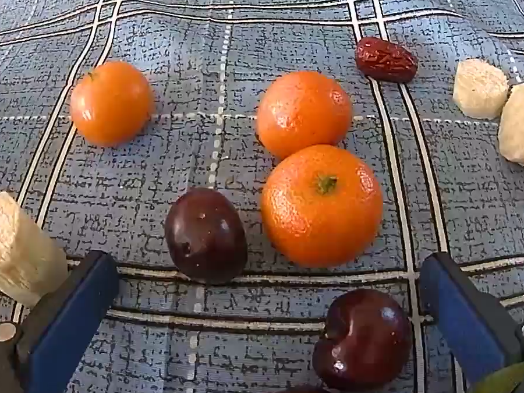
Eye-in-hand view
**How far is the orange at (x=321, y=200) from where the picture was taken? [centimeters]**
9.6 cm

**How wide must the gripper open to fit around the orange at (x=321, y=200)? [centimeters]**
3.6 cm

